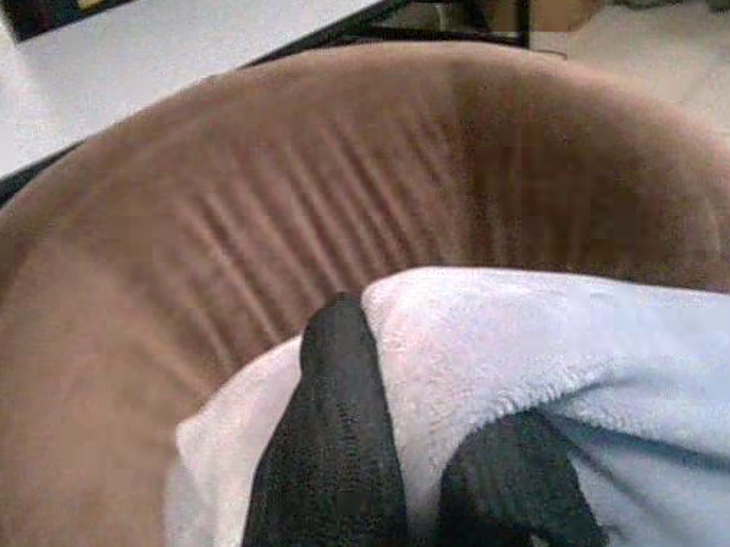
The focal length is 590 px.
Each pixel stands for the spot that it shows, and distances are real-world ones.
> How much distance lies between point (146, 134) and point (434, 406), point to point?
23.3 in
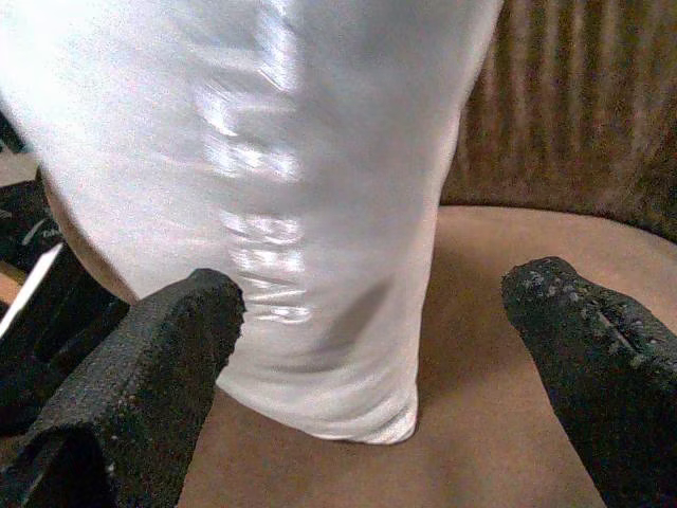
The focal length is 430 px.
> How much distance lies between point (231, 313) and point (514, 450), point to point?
11.3 in
